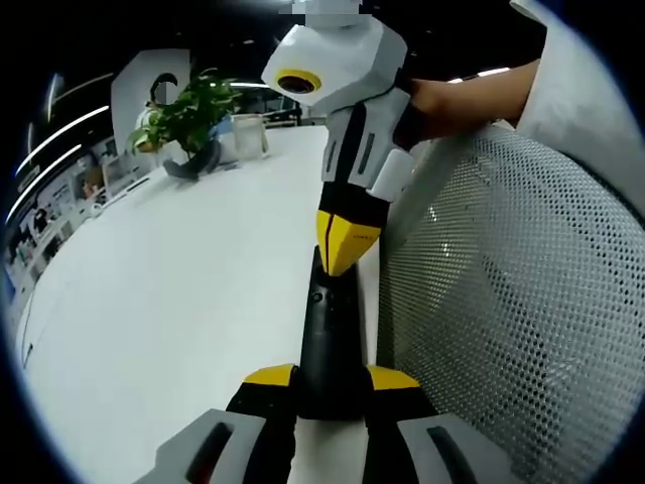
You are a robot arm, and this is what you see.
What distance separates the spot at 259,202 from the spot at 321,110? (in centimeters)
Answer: That's roughly 21.3 cm.
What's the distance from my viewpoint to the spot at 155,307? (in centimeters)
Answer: Looks like 15.4 cm.
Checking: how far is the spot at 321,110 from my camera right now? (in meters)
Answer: Estimated at 0.126 m.
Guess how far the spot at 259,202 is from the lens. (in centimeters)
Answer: Looks like 30.9 cm.
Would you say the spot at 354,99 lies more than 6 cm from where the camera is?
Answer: yes
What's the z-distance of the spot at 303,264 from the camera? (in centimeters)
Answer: Depth: 20.1 cm.
